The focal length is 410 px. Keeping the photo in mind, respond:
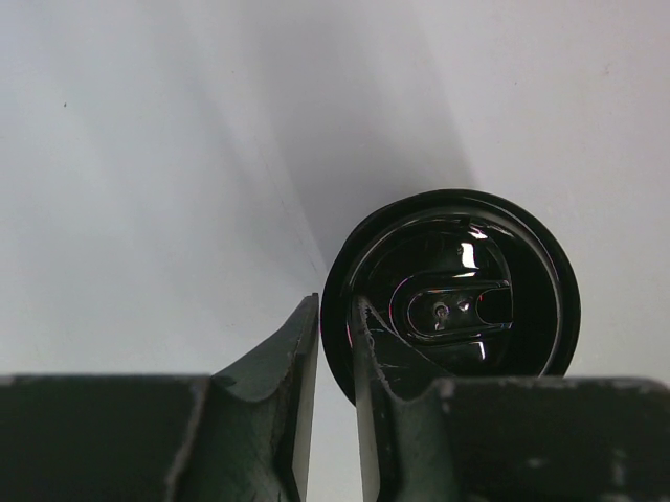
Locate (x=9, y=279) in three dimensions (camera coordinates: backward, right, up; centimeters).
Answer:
(-24.6, -20.0, -1.6)

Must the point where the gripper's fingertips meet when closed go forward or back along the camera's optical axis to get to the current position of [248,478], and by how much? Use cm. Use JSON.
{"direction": "back", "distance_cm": 9.9}

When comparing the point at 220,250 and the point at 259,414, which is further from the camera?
the point at 220,250

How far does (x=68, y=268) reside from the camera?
0.242 meters

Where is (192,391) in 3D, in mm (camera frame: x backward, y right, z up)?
(-34, -12, -11)

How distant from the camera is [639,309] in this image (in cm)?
22.1

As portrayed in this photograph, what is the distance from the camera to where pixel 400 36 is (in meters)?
0.208

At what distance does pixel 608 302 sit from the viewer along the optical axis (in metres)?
0.222

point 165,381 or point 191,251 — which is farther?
point 191,251

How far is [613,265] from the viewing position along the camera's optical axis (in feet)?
0.717

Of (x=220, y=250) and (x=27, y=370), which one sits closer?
(x=220, y=250)

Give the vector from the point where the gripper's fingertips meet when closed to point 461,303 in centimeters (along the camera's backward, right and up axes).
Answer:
(-0.4, 4.8, -0.1)

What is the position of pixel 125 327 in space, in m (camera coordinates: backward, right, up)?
(-0.245, -0.129, -0.045)

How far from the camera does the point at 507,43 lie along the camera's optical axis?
0.205 m

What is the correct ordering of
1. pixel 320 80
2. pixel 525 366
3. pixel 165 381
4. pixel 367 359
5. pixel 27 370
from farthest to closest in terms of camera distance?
pixel 27 370, pixel 320 80, pixel 525 366, pixel 367 359, pixel 165 381

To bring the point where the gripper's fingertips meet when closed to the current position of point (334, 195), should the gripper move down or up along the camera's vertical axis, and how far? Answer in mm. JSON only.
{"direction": "up", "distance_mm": 50}

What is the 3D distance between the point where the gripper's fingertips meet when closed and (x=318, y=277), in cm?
8.3

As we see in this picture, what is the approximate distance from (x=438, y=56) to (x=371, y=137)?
0.052m

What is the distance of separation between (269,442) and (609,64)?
240 millimetres

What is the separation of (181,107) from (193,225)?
0.065 metres

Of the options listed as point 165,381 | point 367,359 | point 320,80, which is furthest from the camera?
point 320,80

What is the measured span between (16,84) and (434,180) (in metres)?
0.239

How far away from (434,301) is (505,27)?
0.488ft

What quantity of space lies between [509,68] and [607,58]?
1.89 inches

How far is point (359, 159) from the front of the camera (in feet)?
0.720

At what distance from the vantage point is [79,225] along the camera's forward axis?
23.7 centimetres

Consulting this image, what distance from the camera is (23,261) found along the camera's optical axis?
0.244 meters
